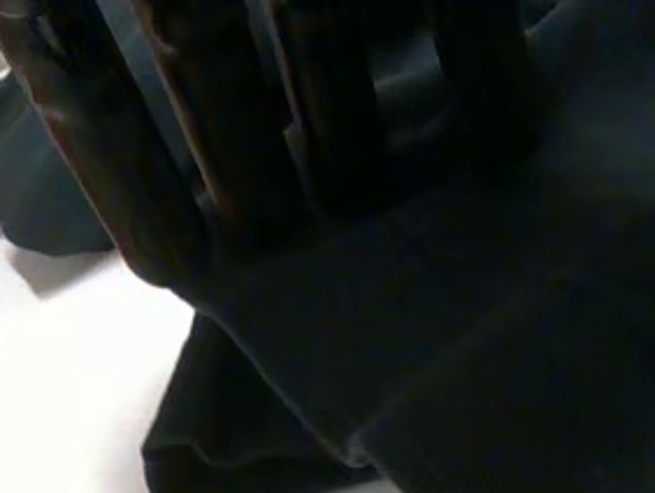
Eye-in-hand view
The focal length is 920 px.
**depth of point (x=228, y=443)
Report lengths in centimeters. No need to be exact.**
Point (x=228, y=443) sits about 16 cm away.

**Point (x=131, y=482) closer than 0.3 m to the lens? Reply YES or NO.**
YES.

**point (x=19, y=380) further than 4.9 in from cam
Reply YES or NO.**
YES.

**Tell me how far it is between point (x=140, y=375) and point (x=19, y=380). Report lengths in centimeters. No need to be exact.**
They're about 4 cm apart.

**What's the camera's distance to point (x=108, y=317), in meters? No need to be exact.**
I'd say 0.25 m.

